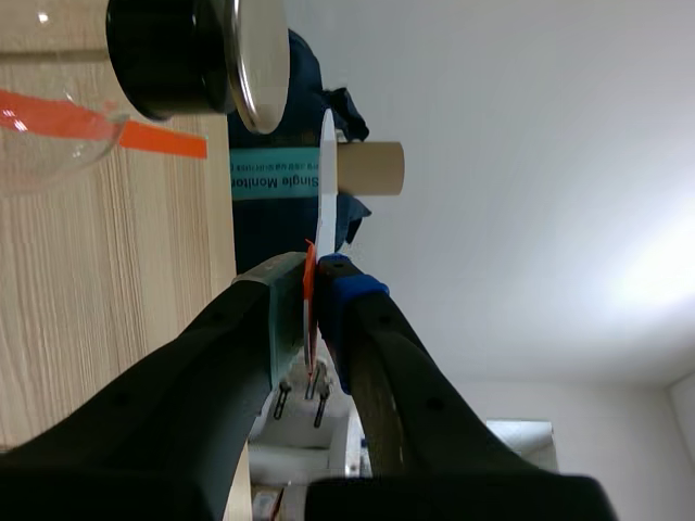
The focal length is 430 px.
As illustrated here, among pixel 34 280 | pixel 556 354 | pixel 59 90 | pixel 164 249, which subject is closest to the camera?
pixel 59 90

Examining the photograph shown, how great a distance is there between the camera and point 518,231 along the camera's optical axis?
1.34 meters

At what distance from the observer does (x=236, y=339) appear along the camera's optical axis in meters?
0.08

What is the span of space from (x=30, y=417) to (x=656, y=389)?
109.28 inches

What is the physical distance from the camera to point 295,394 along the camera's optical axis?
247.8 cm

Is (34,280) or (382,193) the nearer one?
(34,280)

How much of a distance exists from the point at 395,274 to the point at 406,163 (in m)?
0.54

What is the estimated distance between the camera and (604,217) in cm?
125.6

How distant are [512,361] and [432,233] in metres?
1.12

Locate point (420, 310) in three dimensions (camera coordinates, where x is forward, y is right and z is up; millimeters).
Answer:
(1812, 283, -225)

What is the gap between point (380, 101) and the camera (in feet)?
3.35

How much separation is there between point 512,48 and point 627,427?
2.15 metres

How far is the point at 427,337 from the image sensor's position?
2.01m

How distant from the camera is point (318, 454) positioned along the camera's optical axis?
2202 millimetres

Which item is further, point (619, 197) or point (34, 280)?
point (619, 197)

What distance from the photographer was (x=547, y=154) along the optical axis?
1.10 m

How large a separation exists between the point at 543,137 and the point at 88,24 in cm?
112.4

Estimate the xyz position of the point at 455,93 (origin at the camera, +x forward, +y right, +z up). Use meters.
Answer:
(0.994, 0.238, 0.386)

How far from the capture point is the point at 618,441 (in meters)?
2.17

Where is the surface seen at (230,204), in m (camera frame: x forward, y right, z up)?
(0.495, -0.144, 0.062)

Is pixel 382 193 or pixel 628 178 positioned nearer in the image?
pixel 382 193

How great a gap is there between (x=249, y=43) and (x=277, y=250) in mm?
468

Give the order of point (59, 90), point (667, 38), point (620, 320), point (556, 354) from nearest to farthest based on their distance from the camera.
point (59, 90)
point (667, 38)
point (620, 320)
point (556, 354)
